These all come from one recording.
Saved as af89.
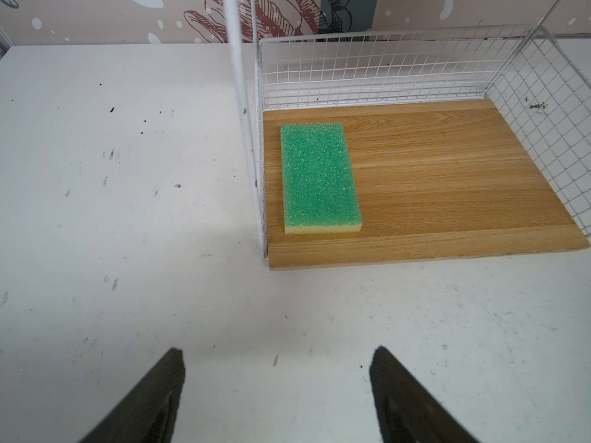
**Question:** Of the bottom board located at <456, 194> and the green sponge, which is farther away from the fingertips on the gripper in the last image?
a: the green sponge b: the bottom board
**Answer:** b

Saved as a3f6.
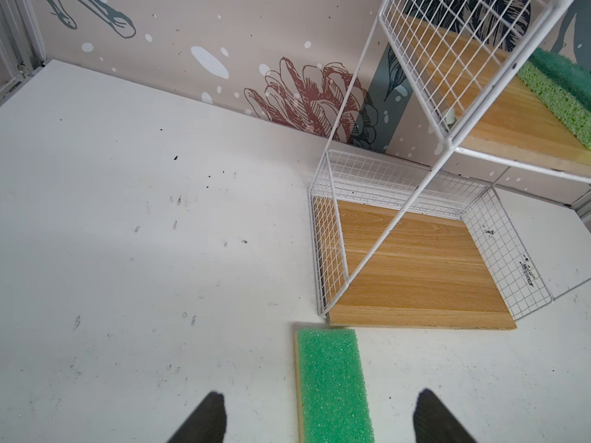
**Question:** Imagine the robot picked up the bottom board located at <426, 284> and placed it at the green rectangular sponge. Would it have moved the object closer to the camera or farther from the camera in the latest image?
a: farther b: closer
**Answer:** b

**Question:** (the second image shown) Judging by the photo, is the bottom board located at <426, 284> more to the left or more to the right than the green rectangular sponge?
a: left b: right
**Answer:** b

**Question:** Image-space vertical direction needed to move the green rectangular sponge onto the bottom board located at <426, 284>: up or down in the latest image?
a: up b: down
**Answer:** a

